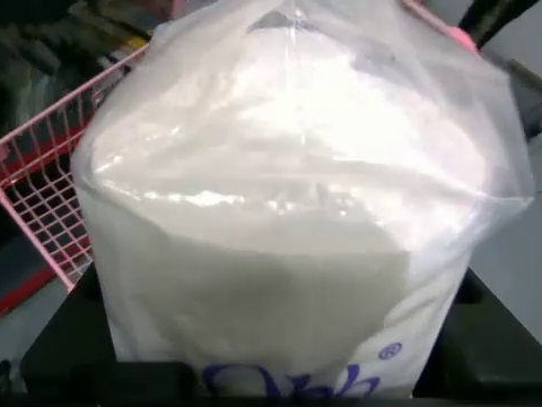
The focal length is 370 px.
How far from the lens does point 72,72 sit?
0.719 m

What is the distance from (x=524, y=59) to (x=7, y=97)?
206.7 centimetres

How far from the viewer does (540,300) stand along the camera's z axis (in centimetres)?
132.2

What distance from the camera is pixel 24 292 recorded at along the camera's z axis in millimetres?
923

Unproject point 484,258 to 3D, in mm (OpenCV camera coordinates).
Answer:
(723, 187, 1327)

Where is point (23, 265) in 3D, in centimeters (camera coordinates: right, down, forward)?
(-65.9, 16.4, 92.8)

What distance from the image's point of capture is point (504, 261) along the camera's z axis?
1.340 metres

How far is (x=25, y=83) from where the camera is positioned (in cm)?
68.0

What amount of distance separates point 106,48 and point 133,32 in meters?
0.078

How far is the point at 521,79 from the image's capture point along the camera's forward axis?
172.5 cm

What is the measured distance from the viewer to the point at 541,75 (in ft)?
5.842

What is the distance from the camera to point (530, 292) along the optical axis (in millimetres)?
1323

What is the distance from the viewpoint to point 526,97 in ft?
5.529

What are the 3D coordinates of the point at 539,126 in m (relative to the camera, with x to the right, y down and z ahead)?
(1.079, -0.314, 1.598)

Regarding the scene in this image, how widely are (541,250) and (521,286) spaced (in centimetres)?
17.6

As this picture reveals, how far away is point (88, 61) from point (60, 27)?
0.115 m

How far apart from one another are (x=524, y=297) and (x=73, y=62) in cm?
150.1
